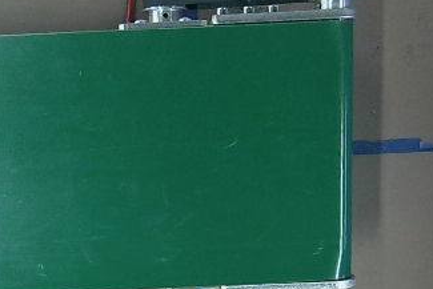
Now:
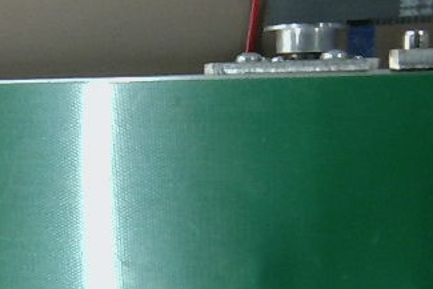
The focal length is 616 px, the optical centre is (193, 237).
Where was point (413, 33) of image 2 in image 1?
[221, 8]
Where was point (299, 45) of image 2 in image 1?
[161, 17]
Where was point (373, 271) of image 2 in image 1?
[213, 128]
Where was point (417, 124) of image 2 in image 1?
[227, 51]
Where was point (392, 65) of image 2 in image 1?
[214, 22]
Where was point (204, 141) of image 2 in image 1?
[121, 65]
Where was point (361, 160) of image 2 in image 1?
[202, 70]
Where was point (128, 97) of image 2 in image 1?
[76, 43]
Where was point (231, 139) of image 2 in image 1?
[135, 63]
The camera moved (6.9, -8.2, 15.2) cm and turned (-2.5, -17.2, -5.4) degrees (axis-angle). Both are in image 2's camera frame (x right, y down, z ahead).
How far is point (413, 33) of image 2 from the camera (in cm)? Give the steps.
In image 1: (221, 8)
Lens distortion: small
Without the rotation = (221, 8) rotated by (2.5, 17.2, 5.4) degrees = (442, -27)
Disparity in y = -27 - 33 = -60 px
Pixels from centre = -27 - 237 = -264 px
Depth = (focal length * move down - pixels from centre * move ahead) / disparity = (616 * (-8.2) - (-264) * 15.2) / (-60) = (-5051.2 - (-4012.8)) / (-60) = -1038.4 / (-60) = 17.3 cm
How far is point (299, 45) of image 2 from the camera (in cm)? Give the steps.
In image 1: (161, 17)
Lens distortion: small
Without the rotation = (161, 17) rotated by (2.5, 17.2, 5.4) degrees = (374, -16)
Disparity in x = 374 - 299 = 75 px
Pixels from centre = 374 - 193 = 181 px
Depth = (focal length * move right - pixels from centre * move ahead) / disparity = (616 * 6.9 - 181 * 15.2) / 75 = (4250.4 - 2751.2) / 75 = 1499.2 / 75 = 20.0 cm
